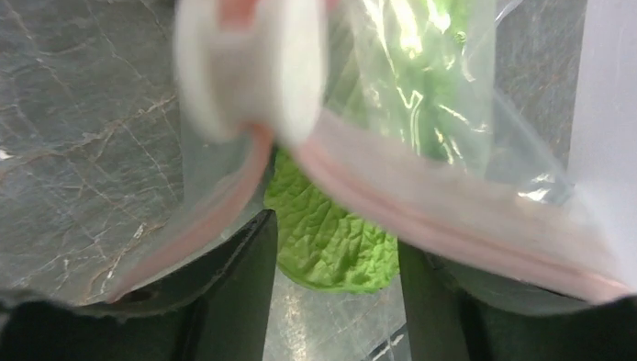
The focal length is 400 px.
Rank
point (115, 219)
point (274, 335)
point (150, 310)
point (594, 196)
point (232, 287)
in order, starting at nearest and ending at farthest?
point (150, 310)
point (232, 287)
point (115, 219)
point (274, 335)
point (594, 196)

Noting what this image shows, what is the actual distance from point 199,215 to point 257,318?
0.310ft

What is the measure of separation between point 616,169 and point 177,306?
69.3 centimetres

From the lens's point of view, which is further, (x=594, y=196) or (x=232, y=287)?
(x=594, y=196)

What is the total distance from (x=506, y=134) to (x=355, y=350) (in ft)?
0.897

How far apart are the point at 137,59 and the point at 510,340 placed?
0.165 m

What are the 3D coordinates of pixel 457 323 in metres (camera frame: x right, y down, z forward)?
(0.025, 0.025, 0.070)

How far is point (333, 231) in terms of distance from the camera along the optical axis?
0.536 ft

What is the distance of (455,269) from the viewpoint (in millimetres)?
87

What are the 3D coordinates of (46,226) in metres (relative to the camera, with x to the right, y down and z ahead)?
(-0.103, 0.017, 0.155)

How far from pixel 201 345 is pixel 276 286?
0.175 metres

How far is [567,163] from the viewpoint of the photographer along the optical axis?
1.906ft

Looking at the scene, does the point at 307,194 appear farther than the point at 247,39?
Yes

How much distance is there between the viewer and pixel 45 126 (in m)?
0.148

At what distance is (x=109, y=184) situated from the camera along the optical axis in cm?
16.7

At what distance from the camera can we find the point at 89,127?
0.157 meters

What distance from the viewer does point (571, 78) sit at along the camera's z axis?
0.517m

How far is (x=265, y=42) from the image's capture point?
11.2cm

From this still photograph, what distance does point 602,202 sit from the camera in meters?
0.600

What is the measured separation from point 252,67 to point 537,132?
461 mm

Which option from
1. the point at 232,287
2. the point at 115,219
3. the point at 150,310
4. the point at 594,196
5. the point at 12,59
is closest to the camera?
the point at 150,310

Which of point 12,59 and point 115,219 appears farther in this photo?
point 115,219

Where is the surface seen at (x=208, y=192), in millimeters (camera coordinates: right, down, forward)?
(-52, 6, 193)
